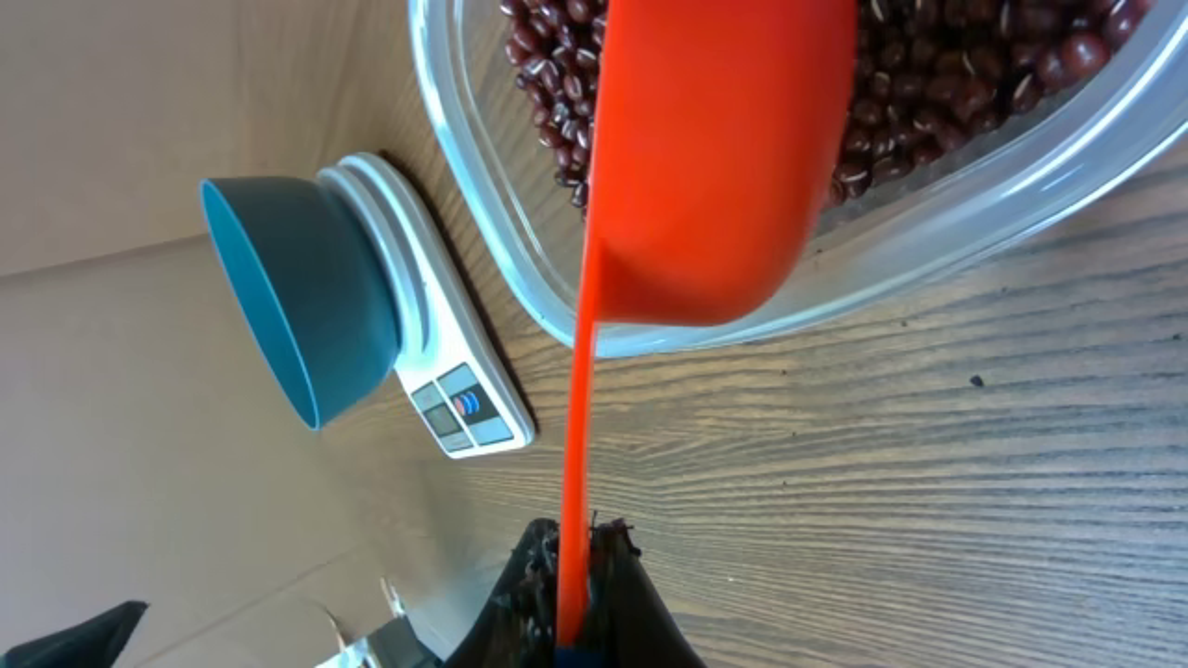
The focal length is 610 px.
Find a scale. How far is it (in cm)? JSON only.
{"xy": [451, 372], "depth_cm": 38.7}
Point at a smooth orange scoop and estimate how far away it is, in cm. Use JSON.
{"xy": [724, 82], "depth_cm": 8.3}
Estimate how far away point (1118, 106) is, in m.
0.06
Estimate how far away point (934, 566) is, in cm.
18.7
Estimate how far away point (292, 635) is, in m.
1.02
